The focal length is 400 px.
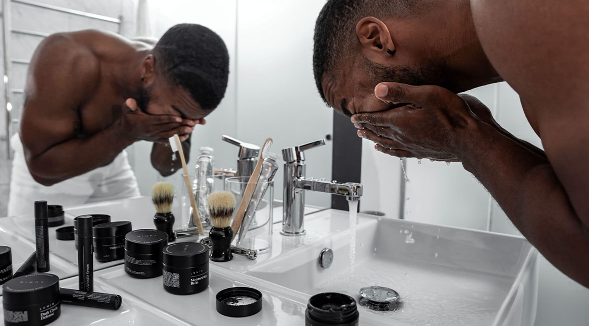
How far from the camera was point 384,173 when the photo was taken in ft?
4.33

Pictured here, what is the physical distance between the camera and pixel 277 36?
52.0 inches

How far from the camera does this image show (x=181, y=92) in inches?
40.1

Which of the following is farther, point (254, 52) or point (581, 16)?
point (254, 52)

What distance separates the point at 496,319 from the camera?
0.58 m

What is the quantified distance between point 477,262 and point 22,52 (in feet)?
3.88

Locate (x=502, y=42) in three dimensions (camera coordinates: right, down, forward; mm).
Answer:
(230, -133, 444)

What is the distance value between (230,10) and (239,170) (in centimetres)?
52

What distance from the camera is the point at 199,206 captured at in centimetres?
102

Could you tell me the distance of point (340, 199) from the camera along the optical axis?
1386 mm

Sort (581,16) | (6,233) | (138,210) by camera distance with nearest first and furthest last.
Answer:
1. (581,16)
2. (6,233)
3. (138,210)

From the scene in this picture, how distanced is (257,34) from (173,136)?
471mm

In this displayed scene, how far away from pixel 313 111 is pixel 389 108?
0.66 metres

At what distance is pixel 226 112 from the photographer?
1209 mm

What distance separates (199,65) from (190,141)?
0.21 metres

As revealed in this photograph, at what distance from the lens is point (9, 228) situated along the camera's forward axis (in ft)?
2.76

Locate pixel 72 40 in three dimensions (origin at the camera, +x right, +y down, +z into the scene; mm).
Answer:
(-489, -271, 886)

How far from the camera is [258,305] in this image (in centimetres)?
59

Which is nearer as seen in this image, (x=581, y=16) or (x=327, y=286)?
(x=581, y=16)

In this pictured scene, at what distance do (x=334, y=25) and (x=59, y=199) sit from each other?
0.73 meters

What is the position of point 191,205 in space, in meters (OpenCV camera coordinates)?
(-0.26, 0.11, 1.00)

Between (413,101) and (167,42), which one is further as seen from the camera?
(167,42)

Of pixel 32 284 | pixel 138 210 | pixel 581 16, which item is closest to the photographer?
pixel 581 16
